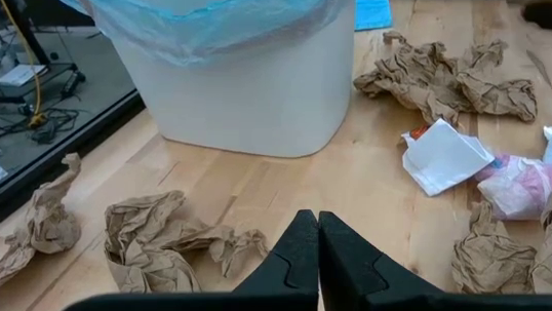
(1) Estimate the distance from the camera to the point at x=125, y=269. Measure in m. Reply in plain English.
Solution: I'd say 0.207 m.
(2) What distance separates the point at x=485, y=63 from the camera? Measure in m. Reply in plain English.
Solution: Close to 0.354 m.
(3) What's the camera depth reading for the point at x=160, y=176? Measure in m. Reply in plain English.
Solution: Approximately 0.309 m.
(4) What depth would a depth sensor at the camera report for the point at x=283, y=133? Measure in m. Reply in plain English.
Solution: 0.285 m from the camera.
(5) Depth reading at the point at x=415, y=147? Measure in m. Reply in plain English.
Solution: Its depth is about 0.247 m.
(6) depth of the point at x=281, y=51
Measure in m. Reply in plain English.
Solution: About 0.231 m from the camera.
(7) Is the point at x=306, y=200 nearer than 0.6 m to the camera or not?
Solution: Yes
